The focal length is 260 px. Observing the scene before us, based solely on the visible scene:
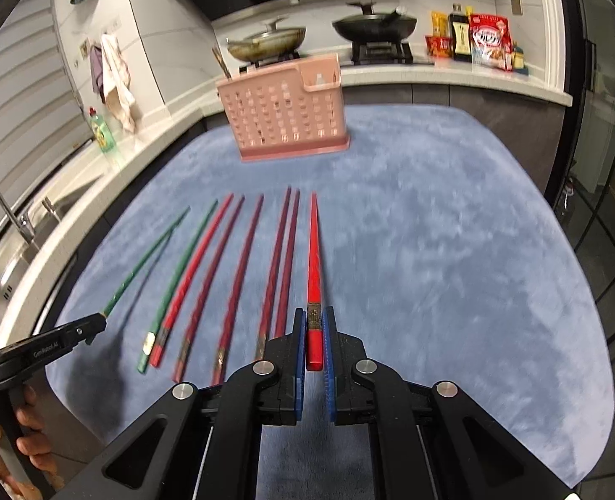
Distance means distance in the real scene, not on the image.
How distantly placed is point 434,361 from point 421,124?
1.377ft

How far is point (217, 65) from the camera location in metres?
1.022

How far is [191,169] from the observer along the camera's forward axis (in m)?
0.452

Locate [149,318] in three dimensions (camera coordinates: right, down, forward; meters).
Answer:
(-0.164, 0.070, 0.227)

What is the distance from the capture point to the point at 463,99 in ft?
1.948

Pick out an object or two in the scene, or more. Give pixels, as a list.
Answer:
- bright red chopstick (314, 260)

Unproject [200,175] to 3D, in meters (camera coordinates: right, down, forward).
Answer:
(-0.191, -0.133, 0.423)

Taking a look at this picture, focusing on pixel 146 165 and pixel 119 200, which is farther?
pixel 146 165

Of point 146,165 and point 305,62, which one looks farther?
point 146,165

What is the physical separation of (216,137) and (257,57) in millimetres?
495

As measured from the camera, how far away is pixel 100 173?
1.733 ft

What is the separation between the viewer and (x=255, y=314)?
210 mm

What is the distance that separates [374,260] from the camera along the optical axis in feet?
0.731

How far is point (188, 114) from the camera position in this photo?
68.0 cm

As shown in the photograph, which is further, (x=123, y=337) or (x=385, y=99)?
(x=385, y=99)

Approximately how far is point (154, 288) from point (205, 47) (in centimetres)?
123.4

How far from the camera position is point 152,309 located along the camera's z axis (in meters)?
0.234

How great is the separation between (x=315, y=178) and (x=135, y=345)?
29.0cm
